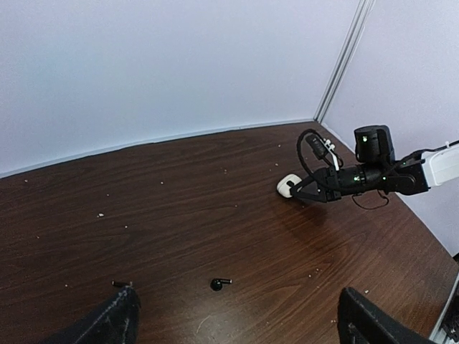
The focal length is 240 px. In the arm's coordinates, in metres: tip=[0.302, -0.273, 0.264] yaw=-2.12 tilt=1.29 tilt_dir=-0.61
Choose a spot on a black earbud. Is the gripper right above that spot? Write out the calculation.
Black earbud: pixel (217, 283)
Going straight down, the gripper lands: below the image
Offset right in the image ≈ 0.021 m
Offset up in the image ≈ 0.116 m
Image right, in the arm's axes = (cos(yaw), sin(yaw)) = (cos(-2.12), sin(-2.12)) = (-0.522, -0.853)
Image up, in the arm's axes = (-sin(yaw), cos(yaw)) = (0.853, -0.522)
Move = offset right × image right + offset up × image up = 0.021 × (-0.522, -0.853) + 0.116 × (0.853, -0.522) = (0.088, -0.078) m
Target = tip + move = (0.302, -0.273) + (0.088, -0.078) = (0.390, -0.351) m
Length of the move = √(0.088² + (-0.078)²) = 0.118 m
Lined up (within 0.02 m)? 0.118 ≥ 0.02, so no
